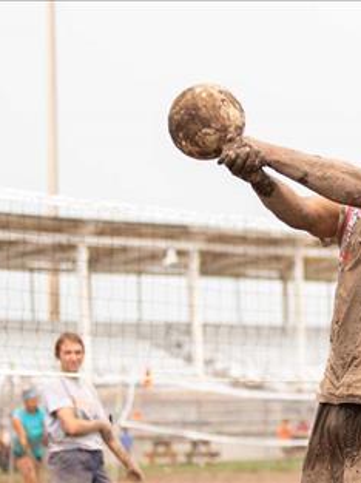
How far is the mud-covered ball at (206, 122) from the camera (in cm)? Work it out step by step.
Edge pixels: (167, 122), (245, 122)
Physical span ≈ 25.1 cm
Span in the image = 245 − 167 = 78 px
Focal length ≈ 1520 px
Distance = focal length × physical span ÷ span in the image = 1520 × 25.1 ÷ 78 = 489.1 cm
